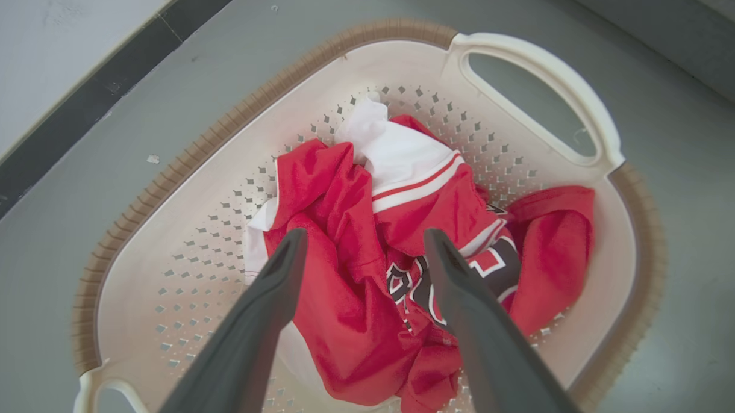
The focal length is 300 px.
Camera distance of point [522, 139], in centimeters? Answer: About 18.0 cm.
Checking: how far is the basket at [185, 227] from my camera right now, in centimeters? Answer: Close to 19.5 cm.
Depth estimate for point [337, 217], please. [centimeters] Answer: Looks like 20.6 cm.
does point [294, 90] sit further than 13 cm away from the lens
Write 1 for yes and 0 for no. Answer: 1
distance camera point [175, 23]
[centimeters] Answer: It's about 35.7 cm away.
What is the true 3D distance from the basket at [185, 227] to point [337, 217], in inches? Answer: Best guess: 4.0 in.
